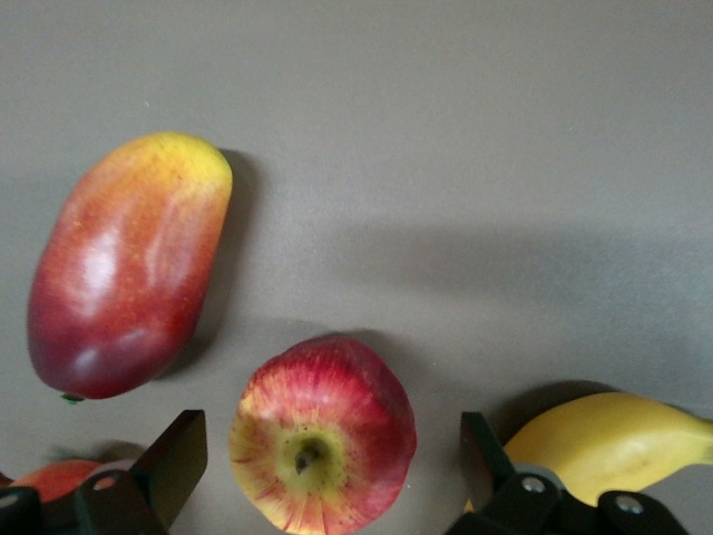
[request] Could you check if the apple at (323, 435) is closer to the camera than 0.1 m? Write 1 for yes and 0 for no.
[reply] 0
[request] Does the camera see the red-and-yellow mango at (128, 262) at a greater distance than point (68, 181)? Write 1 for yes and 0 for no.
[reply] 0
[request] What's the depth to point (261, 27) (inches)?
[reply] 8.0 in
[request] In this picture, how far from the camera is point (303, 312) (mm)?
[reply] 209 mm
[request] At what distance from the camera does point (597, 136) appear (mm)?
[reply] 192 mm
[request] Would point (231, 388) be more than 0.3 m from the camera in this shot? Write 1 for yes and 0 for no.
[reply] 0
